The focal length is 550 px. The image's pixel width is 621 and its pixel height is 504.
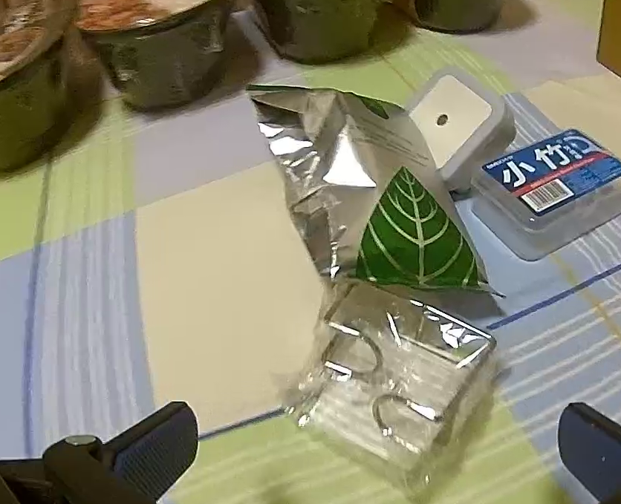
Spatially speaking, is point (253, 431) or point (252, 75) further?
point (252, 75)

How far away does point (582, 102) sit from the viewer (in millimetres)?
373

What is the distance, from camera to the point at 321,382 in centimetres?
24.0

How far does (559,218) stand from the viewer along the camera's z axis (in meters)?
0.262

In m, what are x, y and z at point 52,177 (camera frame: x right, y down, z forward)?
(-0.199, -0.058, 0.392)

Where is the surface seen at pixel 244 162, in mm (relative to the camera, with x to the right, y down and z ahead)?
(-45, -59, 366)

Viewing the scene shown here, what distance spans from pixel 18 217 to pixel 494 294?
0.323m

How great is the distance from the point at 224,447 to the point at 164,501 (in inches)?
1.41

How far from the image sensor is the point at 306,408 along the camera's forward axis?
0.774ft

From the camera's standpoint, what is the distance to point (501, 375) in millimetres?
232

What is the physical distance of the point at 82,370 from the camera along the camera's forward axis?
26.6cm

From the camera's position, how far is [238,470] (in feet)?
0.720

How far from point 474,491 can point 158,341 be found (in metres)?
0.167

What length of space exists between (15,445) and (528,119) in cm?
37.8

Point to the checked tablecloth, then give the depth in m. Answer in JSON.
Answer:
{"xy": [129, 245], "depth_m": 0.326}

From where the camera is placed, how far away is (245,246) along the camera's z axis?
0.310 metres

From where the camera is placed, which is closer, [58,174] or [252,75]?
[58,174]
